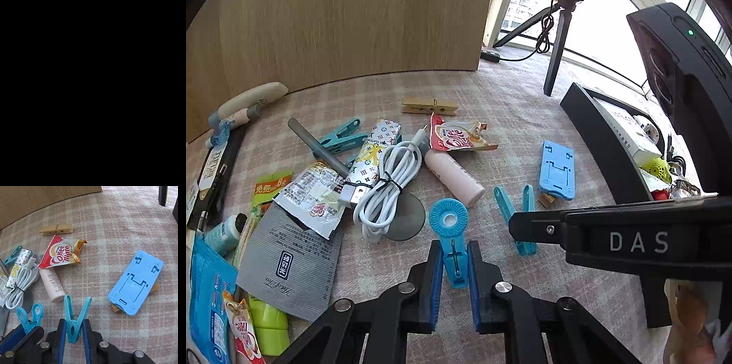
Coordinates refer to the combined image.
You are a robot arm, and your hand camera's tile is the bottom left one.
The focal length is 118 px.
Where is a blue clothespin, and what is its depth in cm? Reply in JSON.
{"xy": [74, 324], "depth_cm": 10.8}
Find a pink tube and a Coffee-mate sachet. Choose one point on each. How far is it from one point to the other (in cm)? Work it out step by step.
Pink tube: at (53, 284), depth ≈ 14.1 cm
Coffee-mate sachet: at (61, 253), depth ≈ 14.5 cm
Difference in the image plane ≈ 4.2 cm
Depth difference = 14.5 - 14.1 = 0.4 cm
Total distance = √(difference in the image plane² + depth difference²) = √(4.2² + 0.4²) = 4.2 cm
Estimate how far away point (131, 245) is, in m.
0.13
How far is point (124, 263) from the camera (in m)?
0.13
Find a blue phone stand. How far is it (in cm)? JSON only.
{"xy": [135, 283], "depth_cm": 11.0}
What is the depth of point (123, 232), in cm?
13.5
